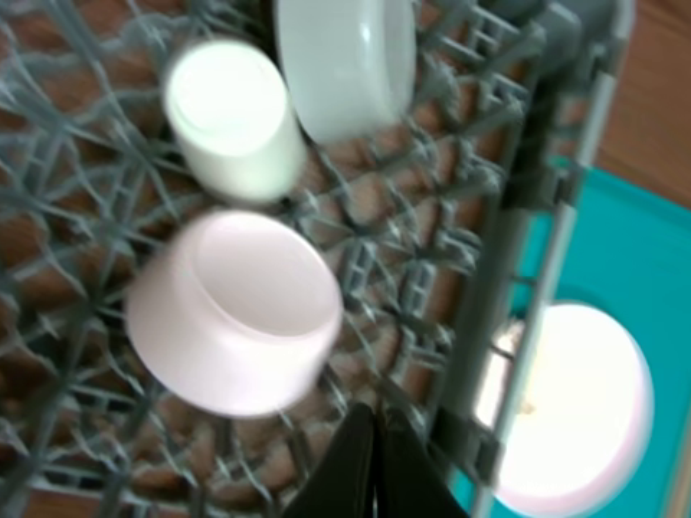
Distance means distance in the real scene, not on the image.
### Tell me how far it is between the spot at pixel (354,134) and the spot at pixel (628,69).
0.325 m

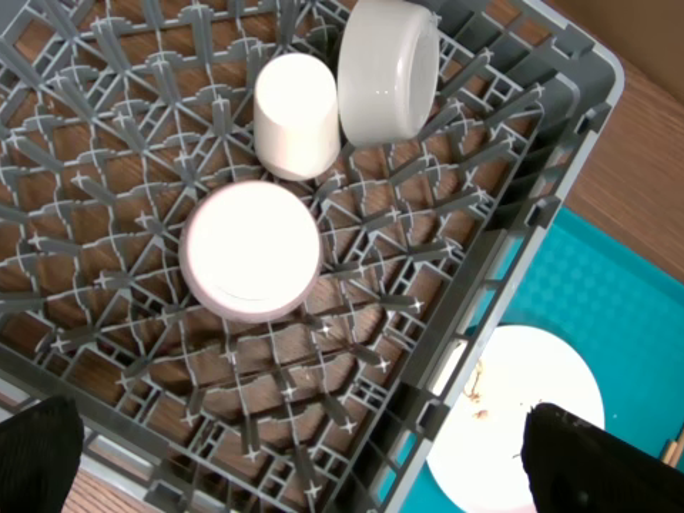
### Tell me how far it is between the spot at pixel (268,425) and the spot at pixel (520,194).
0.318 m

